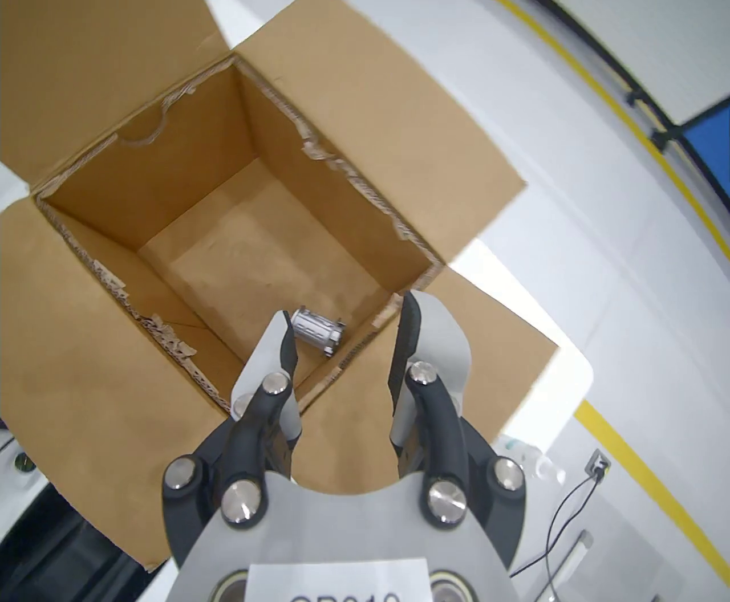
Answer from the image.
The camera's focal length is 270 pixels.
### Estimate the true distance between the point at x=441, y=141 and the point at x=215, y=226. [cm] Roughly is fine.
About 32 centimetres, straight-line.

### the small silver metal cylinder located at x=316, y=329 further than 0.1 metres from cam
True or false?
true

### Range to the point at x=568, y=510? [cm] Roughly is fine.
It's 107 centimetres away.

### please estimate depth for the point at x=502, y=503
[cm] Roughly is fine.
6 centimetres, roughly.

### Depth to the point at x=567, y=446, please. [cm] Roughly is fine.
That's 112 centimetres.

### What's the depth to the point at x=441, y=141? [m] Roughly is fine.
Its depth is about 0.27 metres.

